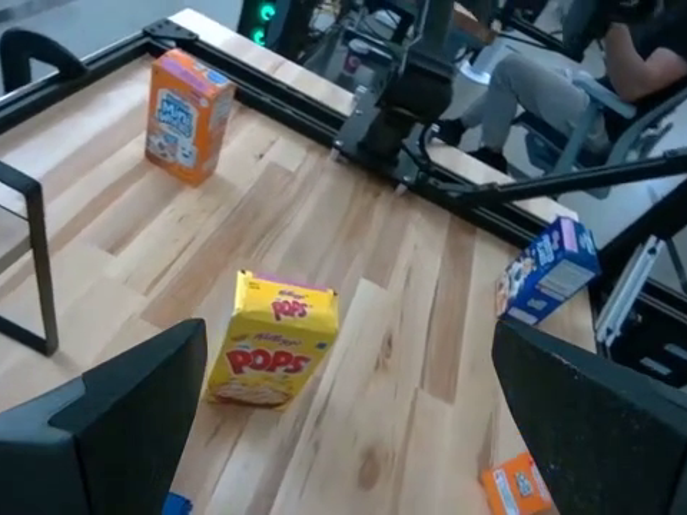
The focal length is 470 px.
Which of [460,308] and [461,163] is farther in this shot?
[461,163]

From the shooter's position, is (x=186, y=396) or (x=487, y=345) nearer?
(x=186, y=396)

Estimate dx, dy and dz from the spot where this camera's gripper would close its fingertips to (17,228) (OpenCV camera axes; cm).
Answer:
(-18.1, -3.6, 13.1)

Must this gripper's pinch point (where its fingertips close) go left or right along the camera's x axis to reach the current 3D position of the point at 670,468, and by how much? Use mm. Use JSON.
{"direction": "right", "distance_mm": 40}

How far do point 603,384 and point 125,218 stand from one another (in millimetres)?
466

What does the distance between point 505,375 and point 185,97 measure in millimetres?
435

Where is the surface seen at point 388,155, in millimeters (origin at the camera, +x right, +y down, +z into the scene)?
(62, -144, 661)

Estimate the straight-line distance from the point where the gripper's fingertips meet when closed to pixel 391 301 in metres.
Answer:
0.421

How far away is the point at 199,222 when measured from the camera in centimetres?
49.1

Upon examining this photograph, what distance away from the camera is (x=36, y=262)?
0.260m

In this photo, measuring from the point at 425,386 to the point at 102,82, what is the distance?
1.775ft

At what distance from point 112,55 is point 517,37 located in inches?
56.51

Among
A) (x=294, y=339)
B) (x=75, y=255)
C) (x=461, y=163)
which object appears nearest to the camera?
(x=294, y=339)

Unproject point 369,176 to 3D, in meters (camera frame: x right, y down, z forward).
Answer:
(0.037, -0.115, 0.668)

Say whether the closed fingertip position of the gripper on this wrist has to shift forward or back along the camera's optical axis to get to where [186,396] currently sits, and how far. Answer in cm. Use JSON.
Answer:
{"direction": "back", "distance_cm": 1.8}

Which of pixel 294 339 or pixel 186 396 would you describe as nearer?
pixel 186 396

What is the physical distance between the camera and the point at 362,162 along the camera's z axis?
2.129 feet

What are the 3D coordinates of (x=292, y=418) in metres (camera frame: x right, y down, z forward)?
(-0.044, 0.137, 0.391)

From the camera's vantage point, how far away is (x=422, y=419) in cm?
44.2

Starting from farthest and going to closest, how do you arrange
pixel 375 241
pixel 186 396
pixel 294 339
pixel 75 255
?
pixel 375 241, pixel 75 255, pixel 294 339, pixel 186 396

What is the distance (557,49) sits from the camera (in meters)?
1.580

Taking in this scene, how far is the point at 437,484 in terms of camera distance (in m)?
0.406

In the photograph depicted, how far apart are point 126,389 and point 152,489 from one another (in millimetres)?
23

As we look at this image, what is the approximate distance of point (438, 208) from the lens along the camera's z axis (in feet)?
2.246

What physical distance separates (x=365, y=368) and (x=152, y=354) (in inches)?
15.22

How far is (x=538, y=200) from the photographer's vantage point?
0.792 m

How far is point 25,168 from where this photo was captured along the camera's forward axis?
1.461 feet
